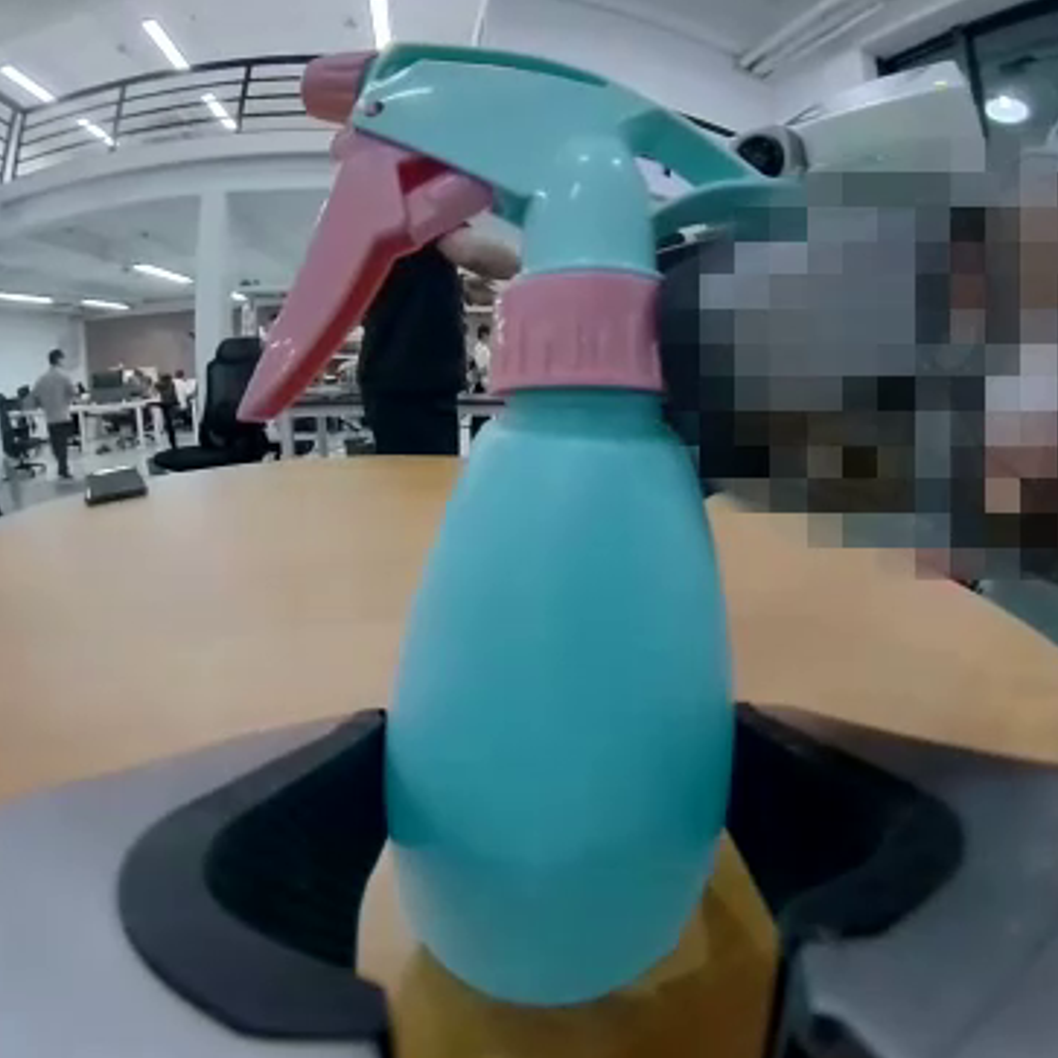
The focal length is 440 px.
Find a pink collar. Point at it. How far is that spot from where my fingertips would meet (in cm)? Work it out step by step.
Where the fingertips would meet: pixel (574, 702), depth ≈ 11.0 cm
Pink collar: pixel (569, 330), depth ≈ 6.5 cm
Forward = object depth - fingertip depth = 6.5 - 11.0 = -4.5 cm
Right of the fingertips ≈ -0.4 cm
Down from the fingertips ≈ -8.0 cm
Straight-line distance = √(forward² + right² + down²) = √((-4.5)² + (-0.4)² + (-8.0)²) = 9.2 cm
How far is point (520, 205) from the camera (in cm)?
7.3
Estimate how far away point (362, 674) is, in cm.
18.5
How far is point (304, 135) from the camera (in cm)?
227.4
